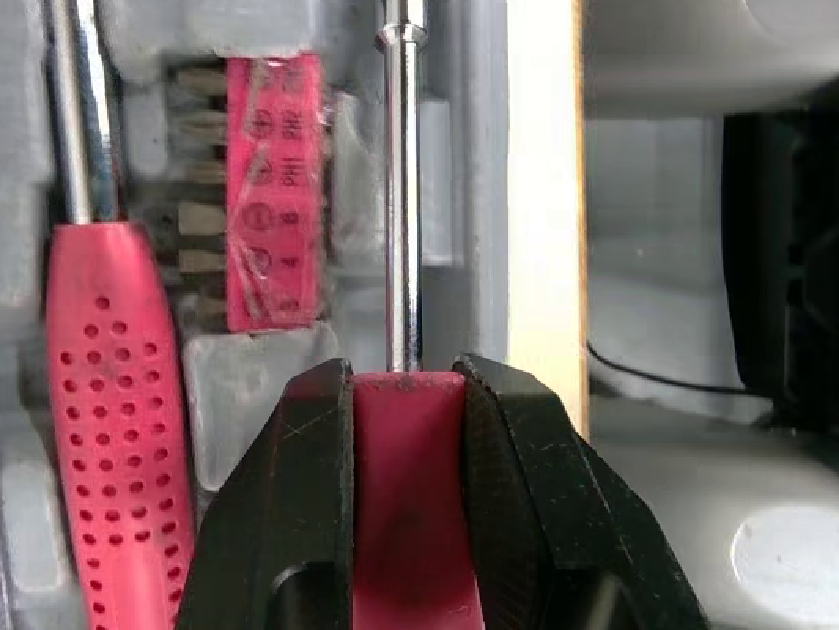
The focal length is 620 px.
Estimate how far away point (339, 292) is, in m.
0.120
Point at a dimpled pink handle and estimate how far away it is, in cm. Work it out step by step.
Position in the image: (112, 342)
Opposite edges: (59, 471), (186, 459)
Span in the image = √((186 - 59)² + (471 - 459)²) = 128 px
True span ≈ 2.2 cm
Distance from the camera = focal length × true span / span in the image = 620 × 2.2 / 128 = 10.7 cm
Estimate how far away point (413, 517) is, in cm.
8.3
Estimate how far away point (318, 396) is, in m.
0.080
